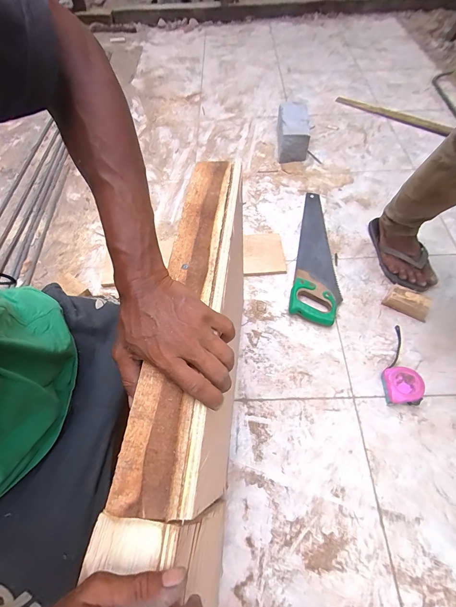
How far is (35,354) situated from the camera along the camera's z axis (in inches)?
15.00

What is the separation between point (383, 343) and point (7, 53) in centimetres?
79.9

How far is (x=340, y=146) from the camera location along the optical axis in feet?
3.87

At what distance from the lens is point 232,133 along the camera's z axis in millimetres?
1321

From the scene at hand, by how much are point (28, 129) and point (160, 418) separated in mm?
1660

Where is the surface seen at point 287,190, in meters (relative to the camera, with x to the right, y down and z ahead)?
(0.213, -0.405, 1.050)

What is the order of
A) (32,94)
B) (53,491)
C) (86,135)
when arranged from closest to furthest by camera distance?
1. (32,94)
2. (86,135)
3. (53,491)

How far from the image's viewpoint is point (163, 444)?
0.845ft

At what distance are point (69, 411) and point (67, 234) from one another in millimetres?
709

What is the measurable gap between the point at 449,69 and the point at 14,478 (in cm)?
235.7

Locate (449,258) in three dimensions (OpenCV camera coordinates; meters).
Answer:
(0.640, -0.130, 0.853)

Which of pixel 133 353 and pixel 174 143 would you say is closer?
pixel 133 353

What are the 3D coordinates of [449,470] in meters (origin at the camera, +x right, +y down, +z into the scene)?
(0.441, 0.334, 0.588)

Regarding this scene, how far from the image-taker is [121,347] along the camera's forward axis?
0.29 m

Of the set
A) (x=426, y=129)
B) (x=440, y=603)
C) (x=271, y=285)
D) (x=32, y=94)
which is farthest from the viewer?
(x=426, y=129)

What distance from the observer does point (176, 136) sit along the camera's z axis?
1325 mm

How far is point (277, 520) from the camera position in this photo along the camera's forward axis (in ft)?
1.81

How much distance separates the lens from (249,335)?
75.5 cm

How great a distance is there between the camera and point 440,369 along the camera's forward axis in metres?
0.68

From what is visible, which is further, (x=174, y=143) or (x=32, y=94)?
(x=174, y=143)

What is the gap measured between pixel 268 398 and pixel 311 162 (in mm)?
909

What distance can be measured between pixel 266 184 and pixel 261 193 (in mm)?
49

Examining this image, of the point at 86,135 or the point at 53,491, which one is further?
the point at 53,491
